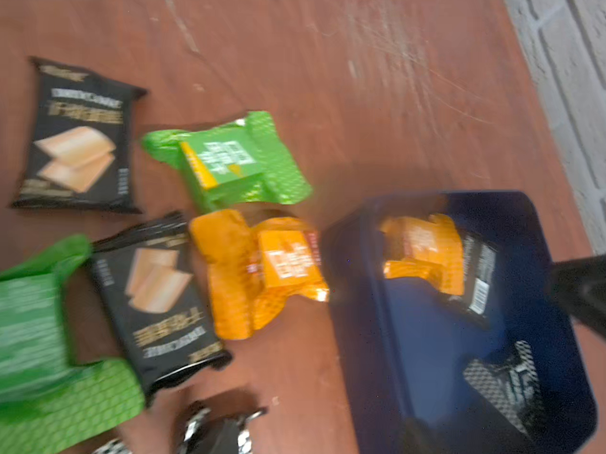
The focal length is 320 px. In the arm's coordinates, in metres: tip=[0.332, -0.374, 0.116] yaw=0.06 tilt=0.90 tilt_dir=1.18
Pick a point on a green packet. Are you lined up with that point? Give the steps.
Green packet: pixel (25, 404)
Going straight down, the gripper lands at: (235, 398)
Error right in the picture: about -0.088 m
Error up in the picture: about 0.003 m
Picture right, in the arm's axes = (cos(yaw), sin(yaw)) = (cos(0.06), sin(0.06)) = (0.998, 0.060)
Picture up, in the arm's axes = (-sin(yaw), cos(yaw)) = (-0.060, 0.998)
Move = error right * picture right + error up * picture up = -0.088 * (0.998, 0.060) + 0.003 * (-0.060, 0.998) = (-0.088, -0.002) m
New position = tip + move = (0.332, -0.374) + (-0.088, -0.002) = (0.244, -0.376) m
Distance to move = sqrt((-0.088)^2 + (-0.002)^2) = 0.088 m
Lined up (within 0.02 m)? 0.088 >= 0.02, so no
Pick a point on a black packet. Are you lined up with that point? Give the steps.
Black packet: pixel (79, 163)
Going straight down, the gripper lands at: (235, 398)
Error right in the picture: about -0.090 m
Error up in the picture: about 0.106 m
Picture right, in the arm's axes = (cos(yaw), sin(yaw)) = (cos(0.06), sin(0.06)) = (0.998, 0.060)
Picture up, in the arm's axes = (-sin(yaw), cos(yaw)) = (-0.060, 0.998)
Move = error right * picture right + error up * picture up = -0.090 * (0.998, 0.060) + 0.106 * (-0.060, 0.998) = (-0.096, 0.100) m
New position = tip + move = (0.332, -0.374) + (-0.096, 0.100) = (0.236, -0.274) m
Distance to move = sqrt((-0.096)^2 + 0.100^2) = 0.139 m
Lined up (within 0.02 m)? 0.139 >= 0.02, so no
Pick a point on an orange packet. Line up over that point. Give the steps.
Orange packet: pixel (423, 243)
Going straight down, the gripper lands at: (235, 398)
Error right in the picture: about 0.134 m
Error up in the picture: about 0.102 m
Picture right, in the arm's axes = (cos(yaw), sin(yaw)) = (cos(0.06), sin(0.06)) = (0.998, 0.060)
Picture up, in the arm's axes = (-sin(yaw), cos(yaw)) = (-0.060, 0.998)
Move = error right * picture right + error up * picture up = 0.134 * (0.998, 0.060) + 0.102 * (-0.060, 0.998) = (0.128, 0.110) m
New position = tip + move = (0.332, -0.374) + (0.128, 0.110) = (0.460, -0.264) m
Distance to move = sqrt(0.128^2 + 0.110^2) = 0.169 m
Lined up before moving (within 0.02 m)? 0.169 >= 0.02, so no
